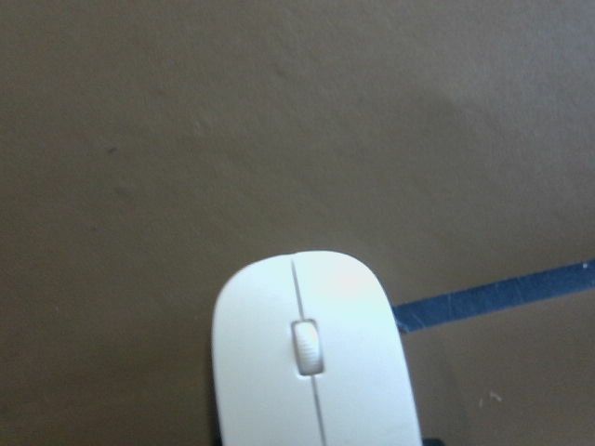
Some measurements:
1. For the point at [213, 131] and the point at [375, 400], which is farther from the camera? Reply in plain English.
From the camera's viewpoint, the farther of the point at [213, 131] and the point at [375, 400] is the point at [213, 131].
